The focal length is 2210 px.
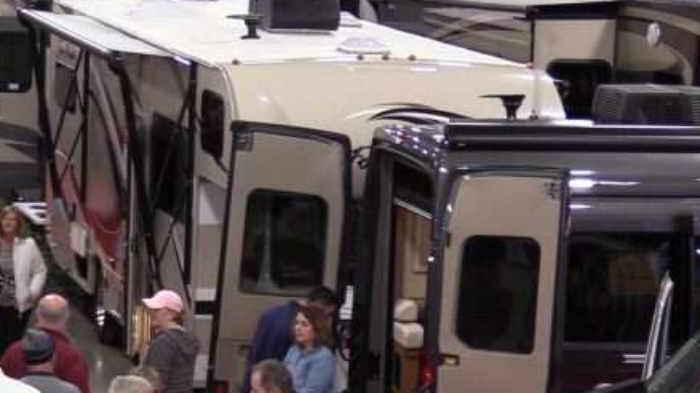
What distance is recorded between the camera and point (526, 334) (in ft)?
34.3

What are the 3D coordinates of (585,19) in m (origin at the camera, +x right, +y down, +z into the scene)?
(1.80, -1.35, 16.87)

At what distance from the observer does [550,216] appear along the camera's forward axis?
33.8ft

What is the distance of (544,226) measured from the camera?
10317mm

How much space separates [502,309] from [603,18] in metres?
6.86

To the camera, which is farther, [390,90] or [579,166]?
[390,90]

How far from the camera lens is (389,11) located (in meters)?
19.2

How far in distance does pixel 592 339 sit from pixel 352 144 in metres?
2.24

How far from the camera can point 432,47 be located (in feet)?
45.0

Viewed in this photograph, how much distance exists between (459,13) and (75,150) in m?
3.38

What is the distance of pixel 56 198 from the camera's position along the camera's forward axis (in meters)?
17.3

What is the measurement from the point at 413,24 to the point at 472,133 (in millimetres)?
8254

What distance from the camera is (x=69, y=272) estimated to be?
55.8 feet

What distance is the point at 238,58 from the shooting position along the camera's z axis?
42.4ft

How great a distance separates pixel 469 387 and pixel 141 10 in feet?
20.7

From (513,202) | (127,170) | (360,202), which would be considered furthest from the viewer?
(127,170)

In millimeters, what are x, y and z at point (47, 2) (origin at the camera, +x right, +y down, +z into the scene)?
(-2510, -1609, 18260)

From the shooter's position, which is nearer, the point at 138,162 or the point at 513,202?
the point at 513,202

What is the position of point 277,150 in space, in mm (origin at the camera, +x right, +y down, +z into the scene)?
(-404, -253, 12259)

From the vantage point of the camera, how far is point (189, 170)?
1341 centimetres

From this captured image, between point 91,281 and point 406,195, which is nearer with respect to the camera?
point 406,195

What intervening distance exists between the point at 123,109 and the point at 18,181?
5.96 metres

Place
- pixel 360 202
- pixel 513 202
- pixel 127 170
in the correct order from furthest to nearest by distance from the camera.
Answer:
pixel 127 170, pixel 360 202, pixel 513 202
